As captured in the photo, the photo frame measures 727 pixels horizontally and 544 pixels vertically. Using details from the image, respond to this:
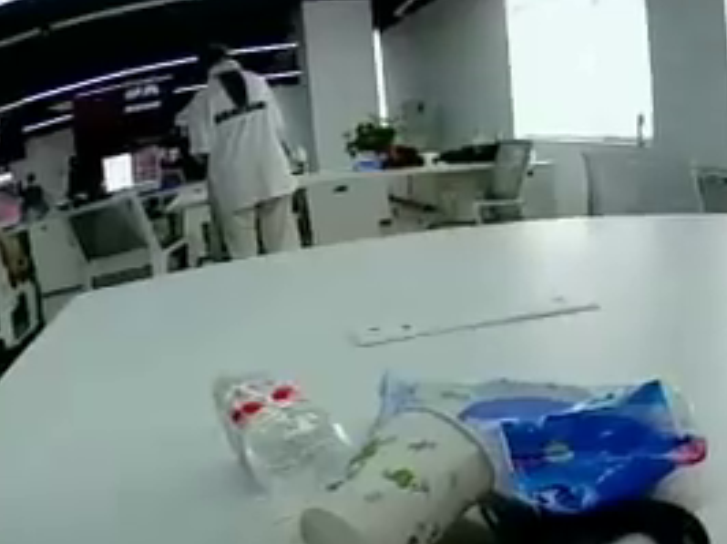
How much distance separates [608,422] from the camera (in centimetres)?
31.6

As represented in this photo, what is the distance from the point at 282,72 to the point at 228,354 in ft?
20.162

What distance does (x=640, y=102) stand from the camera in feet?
10.934

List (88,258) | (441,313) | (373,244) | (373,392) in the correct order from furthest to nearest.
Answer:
(88,258)
(373,244)
(441,313)
(373,392)

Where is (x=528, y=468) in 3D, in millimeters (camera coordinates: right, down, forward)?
(89, 103, 286)

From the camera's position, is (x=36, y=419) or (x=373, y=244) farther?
(x=373, y=244)

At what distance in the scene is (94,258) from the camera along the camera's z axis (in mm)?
2664

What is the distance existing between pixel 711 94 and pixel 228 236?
8.852 ft

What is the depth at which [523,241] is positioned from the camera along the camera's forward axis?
41.00 inches

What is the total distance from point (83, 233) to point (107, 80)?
3.533 meters

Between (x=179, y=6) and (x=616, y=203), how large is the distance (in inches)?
196.75

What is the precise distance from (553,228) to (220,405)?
949mm

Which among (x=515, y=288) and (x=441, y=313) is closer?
(x=441, y=313)

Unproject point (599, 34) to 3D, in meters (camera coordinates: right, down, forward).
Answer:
(1.581, -1.761, 3.588)

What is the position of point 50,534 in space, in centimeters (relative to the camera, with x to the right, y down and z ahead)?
(-21.6, 16.2, 31.8)

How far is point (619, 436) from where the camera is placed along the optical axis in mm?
308

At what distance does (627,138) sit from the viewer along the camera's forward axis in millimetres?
3520

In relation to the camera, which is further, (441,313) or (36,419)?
(441,313)

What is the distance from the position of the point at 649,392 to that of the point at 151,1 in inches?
224.34

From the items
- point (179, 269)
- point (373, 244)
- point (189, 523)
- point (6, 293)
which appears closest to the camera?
point (189, 523)

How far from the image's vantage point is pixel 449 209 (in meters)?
3.735

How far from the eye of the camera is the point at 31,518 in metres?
0.338

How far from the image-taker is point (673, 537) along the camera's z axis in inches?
9.40
